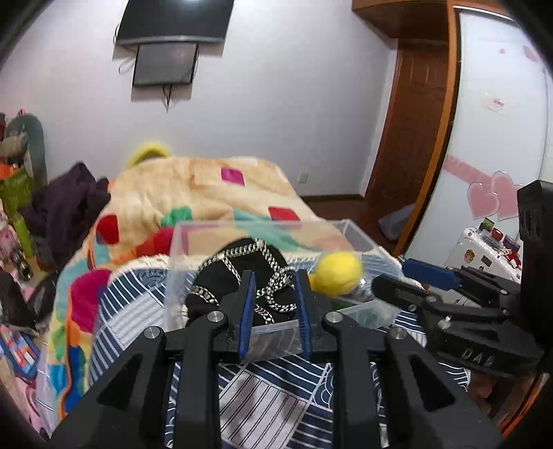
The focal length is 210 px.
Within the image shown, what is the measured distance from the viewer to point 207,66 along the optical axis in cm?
105.0

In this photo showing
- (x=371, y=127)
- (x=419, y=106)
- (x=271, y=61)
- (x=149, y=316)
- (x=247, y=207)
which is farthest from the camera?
(x=371, y=127)

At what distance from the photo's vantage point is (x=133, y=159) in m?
1.134

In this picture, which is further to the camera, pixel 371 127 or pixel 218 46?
pixel 371 127

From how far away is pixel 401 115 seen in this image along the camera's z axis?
166.3cm

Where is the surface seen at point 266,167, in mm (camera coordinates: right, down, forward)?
(-42, -229, 851)

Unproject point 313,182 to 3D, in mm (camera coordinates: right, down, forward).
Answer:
(347, -394, 1984)

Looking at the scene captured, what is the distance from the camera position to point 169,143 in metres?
1.229

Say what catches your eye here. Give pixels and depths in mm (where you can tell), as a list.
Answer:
- blue-and-white patterned cloth (277,387): 156 mm
- wooden door (408,120): 1607 mm
- yellow felt ball (337,275): 190 mm
- clear plastic bin (263,332)

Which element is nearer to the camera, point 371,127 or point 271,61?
point 271,61

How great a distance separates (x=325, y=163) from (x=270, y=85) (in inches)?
35.69

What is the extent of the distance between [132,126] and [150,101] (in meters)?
0.195

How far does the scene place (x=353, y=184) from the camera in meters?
2.262

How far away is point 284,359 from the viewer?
184mm

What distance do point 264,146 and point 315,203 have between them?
2.603ft

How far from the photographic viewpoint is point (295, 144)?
167.7 cm

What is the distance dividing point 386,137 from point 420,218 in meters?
1.158

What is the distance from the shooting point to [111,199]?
49.7cm
